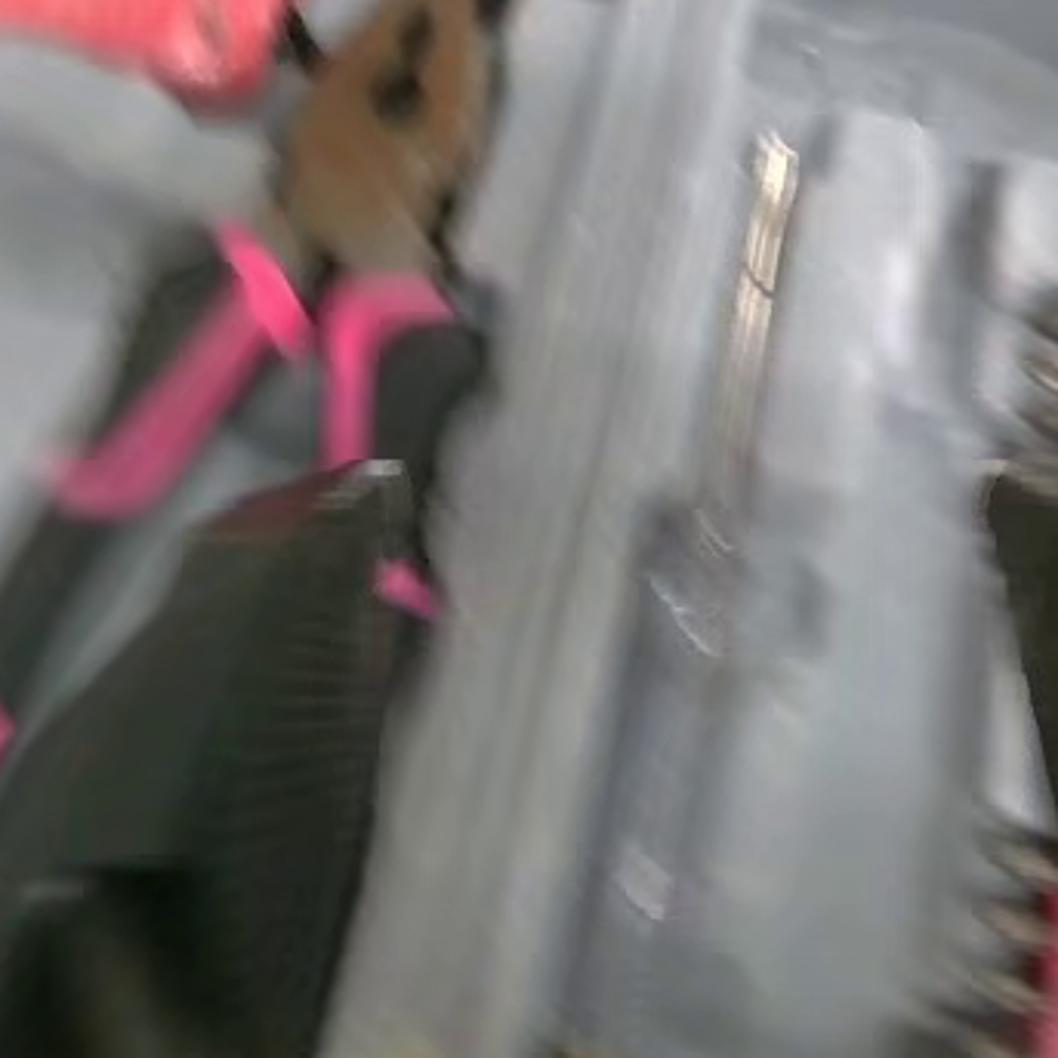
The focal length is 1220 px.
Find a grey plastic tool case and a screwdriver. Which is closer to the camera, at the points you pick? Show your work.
Grey plastic tool case: pixel (1019, 109), depth ≈ 19.6 cm
Screwdriver: pixel (683, 686), depth ≈ 15.5 cm
Depths: 15.5 < 19.6
Closer to the camera: screwdriver
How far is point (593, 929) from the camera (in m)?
0.145
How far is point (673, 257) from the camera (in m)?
0.173
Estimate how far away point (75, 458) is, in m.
0.156
